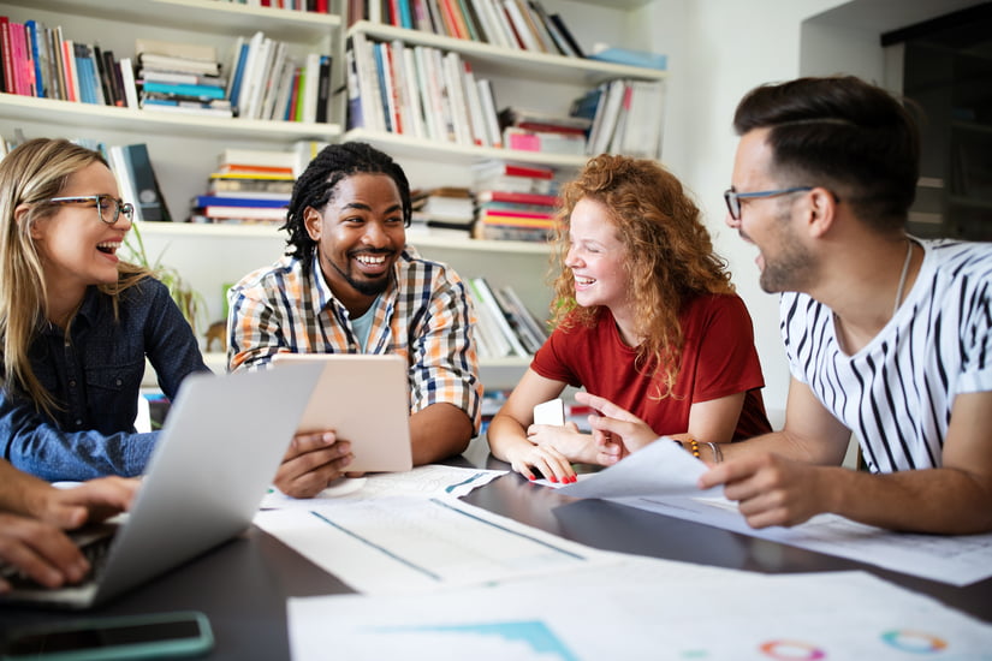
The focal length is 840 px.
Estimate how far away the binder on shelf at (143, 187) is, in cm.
265.0
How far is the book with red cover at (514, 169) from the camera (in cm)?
315.8
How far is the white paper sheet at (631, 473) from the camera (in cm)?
97.8
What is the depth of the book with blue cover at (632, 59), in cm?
325.6
